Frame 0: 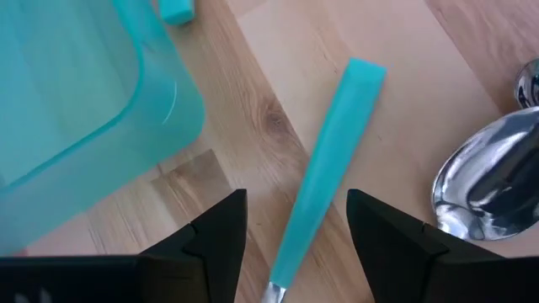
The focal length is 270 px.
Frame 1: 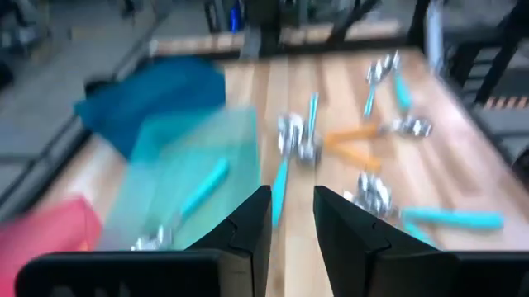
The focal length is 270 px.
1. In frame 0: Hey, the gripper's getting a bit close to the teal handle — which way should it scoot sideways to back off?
left
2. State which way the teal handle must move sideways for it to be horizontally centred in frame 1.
left
